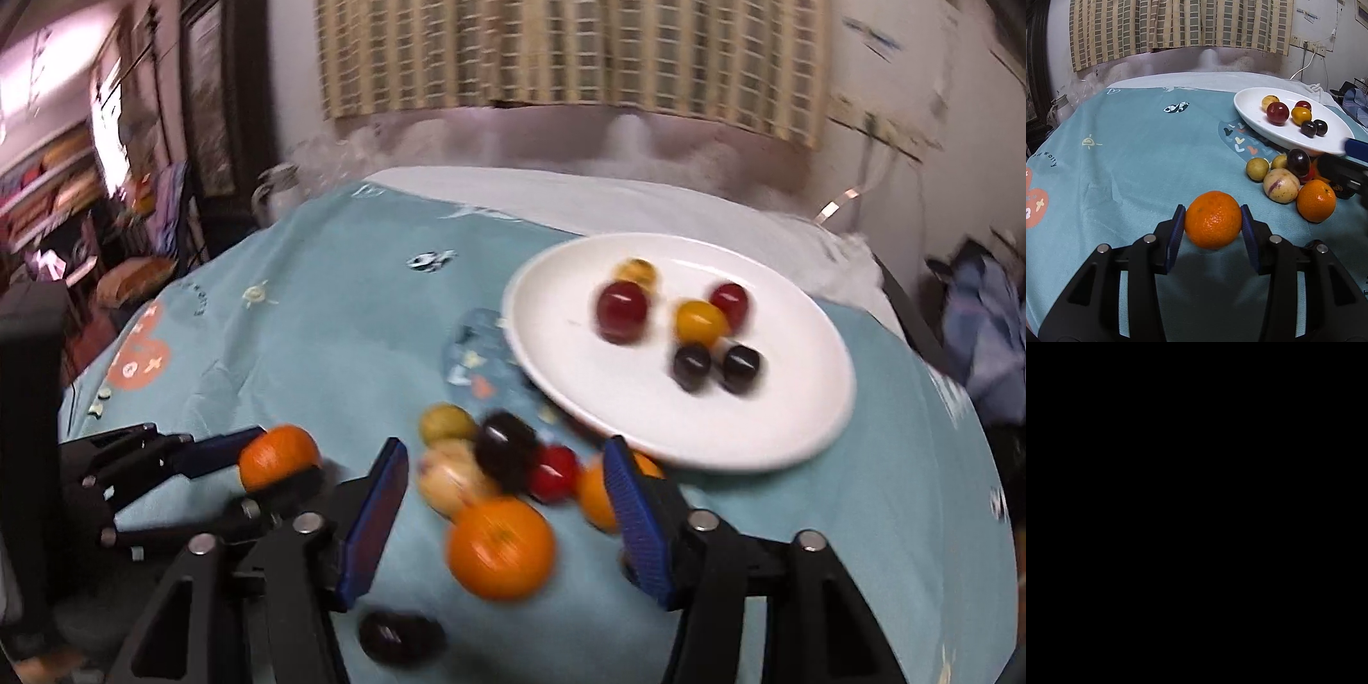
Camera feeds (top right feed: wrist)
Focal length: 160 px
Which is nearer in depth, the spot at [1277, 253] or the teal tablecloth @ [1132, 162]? The spot at [1277, 253]
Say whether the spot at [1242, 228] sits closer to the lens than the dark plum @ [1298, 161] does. Yes
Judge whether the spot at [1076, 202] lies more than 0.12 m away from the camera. Yes
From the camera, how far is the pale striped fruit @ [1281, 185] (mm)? 144 mm
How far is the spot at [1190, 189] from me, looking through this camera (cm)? 17.6 cm
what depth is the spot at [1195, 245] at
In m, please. 0.132 m
